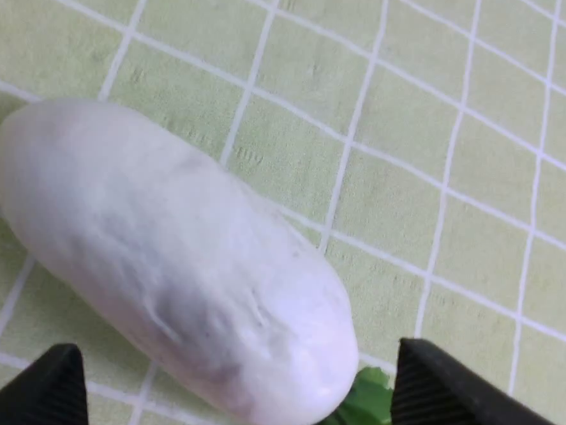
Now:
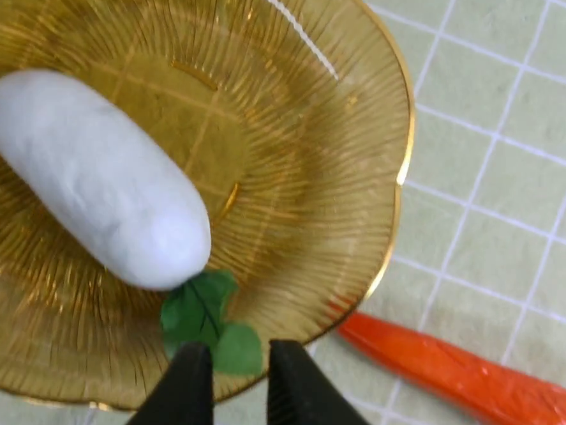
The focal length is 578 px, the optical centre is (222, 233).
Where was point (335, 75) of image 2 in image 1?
out of view
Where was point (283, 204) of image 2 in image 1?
out of view
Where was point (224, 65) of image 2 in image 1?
out of view
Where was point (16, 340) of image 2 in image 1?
out of view
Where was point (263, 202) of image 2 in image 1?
out of view
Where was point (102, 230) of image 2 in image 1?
moved
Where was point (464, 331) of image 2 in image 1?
out of view
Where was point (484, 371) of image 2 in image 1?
out of view
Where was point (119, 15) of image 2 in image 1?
out of view
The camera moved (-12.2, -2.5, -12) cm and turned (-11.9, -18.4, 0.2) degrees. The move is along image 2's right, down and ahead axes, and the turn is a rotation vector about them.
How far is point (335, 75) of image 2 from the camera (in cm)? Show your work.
Match in image 1: out of view, so can't triangulate
Estimated depth ≈ 28.0 cm
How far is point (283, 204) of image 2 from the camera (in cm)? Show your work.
Match in image 1: out of view, so can't triangulate
Estimated depth ≈ 29.6 cm
